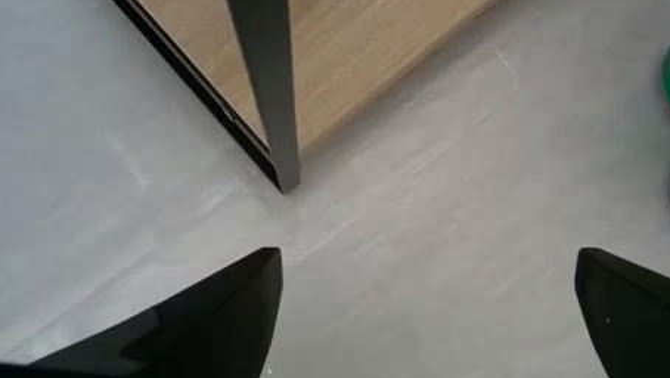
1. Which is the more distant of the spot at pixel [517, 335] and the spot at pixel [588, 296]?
the spot at pixel [517, 335]
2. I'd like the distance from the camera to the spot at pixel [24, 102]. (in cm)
about 24.1 centimetres
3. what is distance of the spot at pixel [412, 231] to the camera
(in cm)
about 24.0 centimetres
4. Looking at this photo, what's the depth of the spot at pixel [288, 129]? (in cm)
about 14.4 centimetres
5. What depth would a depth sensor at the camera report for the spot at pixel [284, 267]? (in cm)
about 23.2 centimetres
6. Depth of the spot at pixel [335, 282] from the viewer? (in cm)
about 23.2 centimetres
